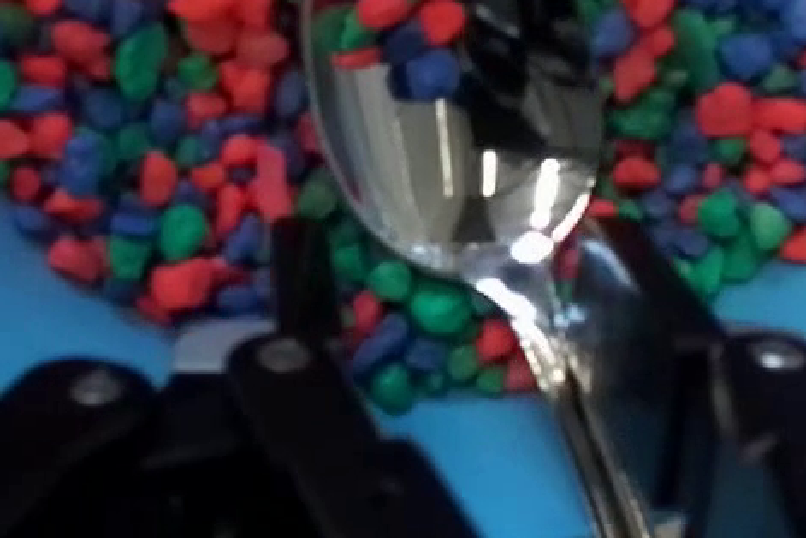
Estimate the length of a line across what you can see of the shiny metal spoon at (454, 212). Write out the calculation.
Real size ≈ 3.4 cm
Opposite edges: (371, 233), (595, 177)
Size in pixels = √((595 - 371)² + (233 - 177)²) = 231 px
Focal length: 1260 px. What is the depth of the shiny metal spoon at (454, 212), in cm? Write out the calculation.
Depth = focal length · real size / size in pixels = 1260 · 3.4 / 231 = 18.5 cm
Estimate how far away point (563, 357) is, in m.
0.17
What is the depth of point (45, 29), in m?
0.17
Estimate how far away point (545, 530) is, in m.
0.17
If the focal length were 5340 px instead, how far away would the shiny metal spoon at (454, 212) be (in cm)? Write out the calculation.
Depth = focal length · real size / size in pixels = 5340 · 3.4 / 231 = 78.6 cm
